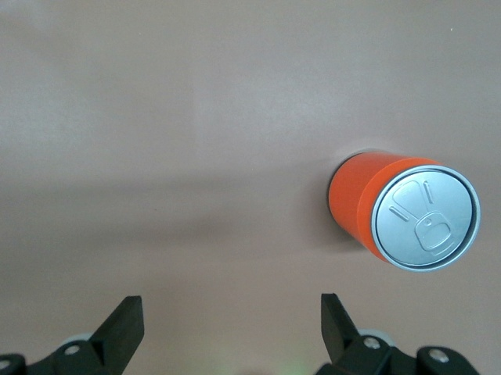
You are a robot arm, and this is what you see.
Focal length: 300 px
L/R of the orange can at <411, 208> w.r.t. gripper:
Right
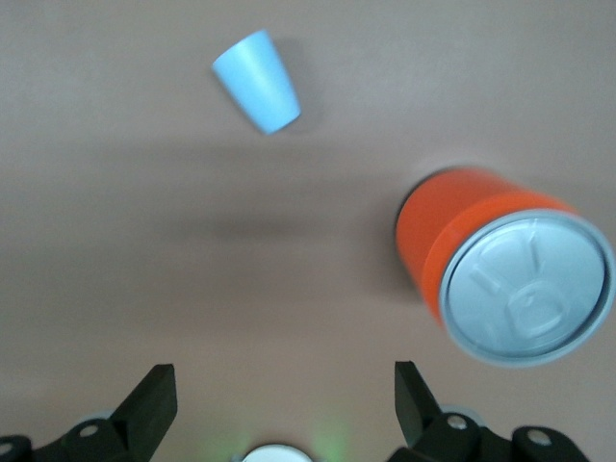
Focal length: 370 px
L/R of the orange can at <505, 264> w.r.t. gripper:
Right
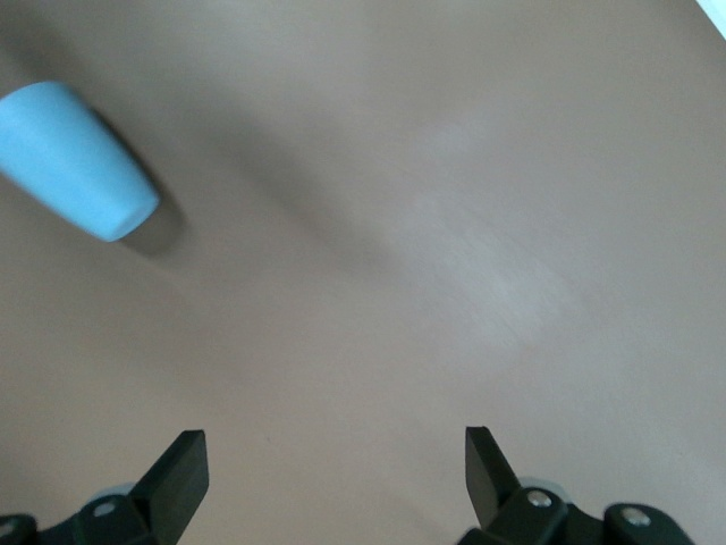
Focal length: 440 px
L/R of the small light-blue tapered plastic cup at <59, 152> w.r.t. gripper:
Left
